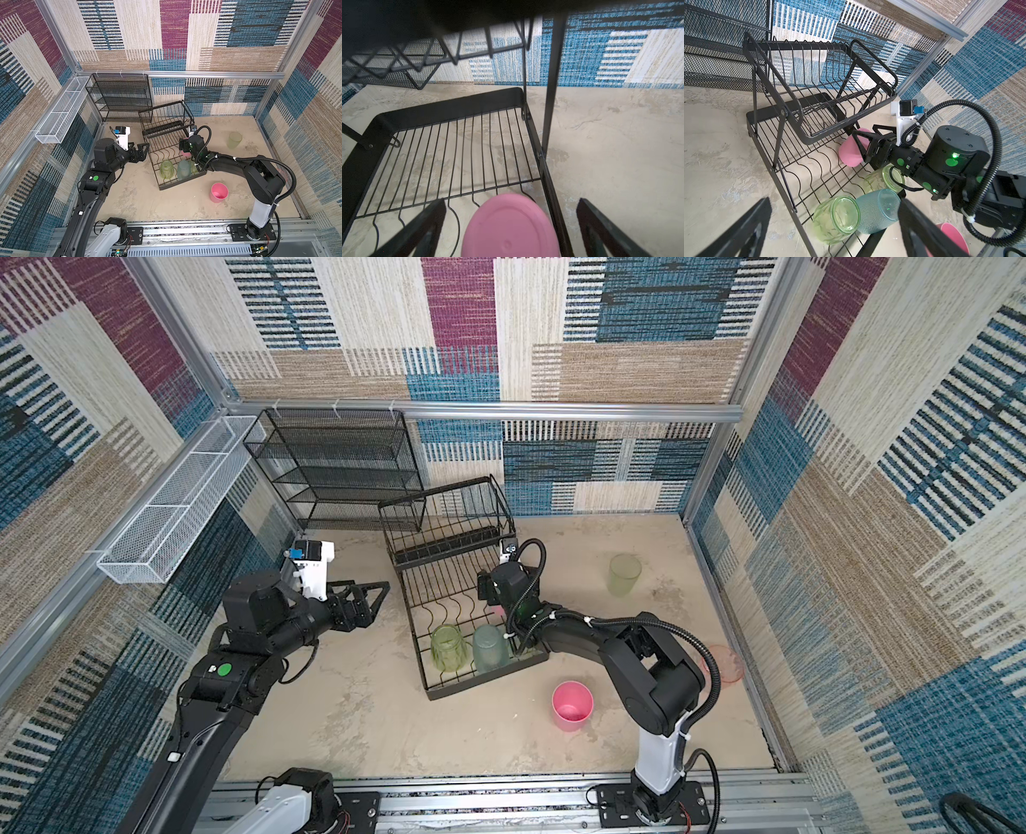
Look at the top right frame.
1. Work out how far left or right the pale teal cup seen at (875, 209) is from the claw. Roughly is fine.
Estimate: 9 cm to the right.
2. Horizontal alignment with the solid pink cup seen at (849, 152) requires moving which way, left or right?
Right, I think.
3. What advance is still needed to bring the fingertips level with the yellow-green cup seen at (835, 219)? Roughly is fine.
Around 10 cm forward.
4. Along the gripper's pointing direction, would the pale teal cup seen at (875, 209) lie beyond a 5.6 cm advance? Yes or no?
Yes.
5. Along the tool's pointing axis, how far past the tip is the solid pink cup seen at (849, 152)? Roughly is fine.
27 cm along the approach axis.
